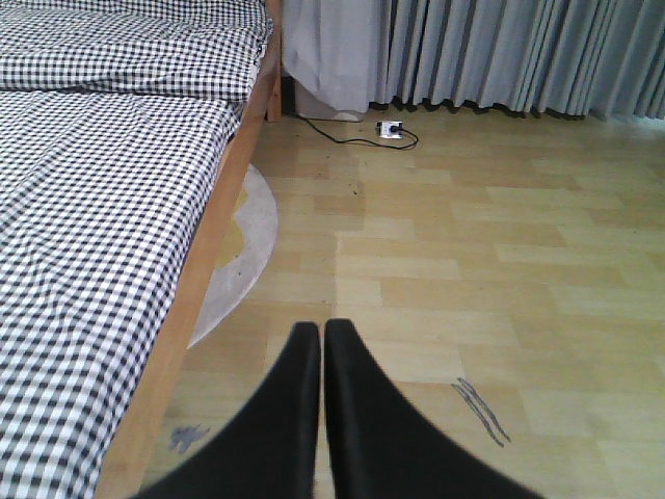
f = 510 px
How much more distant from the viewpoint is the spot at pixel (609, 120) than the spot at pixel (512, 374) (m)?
1.35
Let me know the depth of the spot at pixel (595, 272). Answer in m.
1.61
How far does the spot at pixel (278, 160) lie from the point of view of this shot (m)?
2.14
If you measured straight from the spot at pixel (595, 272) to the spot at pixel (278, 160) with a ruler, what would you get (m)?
1.23
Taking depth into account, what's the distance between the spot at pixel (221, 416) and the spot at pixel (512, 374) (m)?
0.70
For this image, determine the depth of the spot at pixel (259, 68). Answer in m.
1.69
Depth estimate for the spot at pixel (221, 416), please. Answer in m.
1.13
